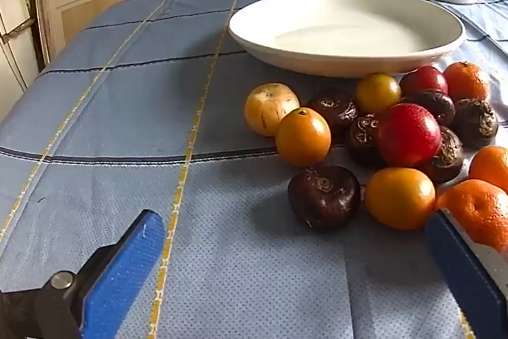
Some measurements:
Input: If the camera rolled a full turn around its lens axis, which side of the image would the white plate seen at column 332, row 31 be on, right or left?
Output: Right
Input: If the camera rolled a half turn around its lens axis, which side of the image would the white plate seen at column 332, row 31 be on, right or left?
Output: Left
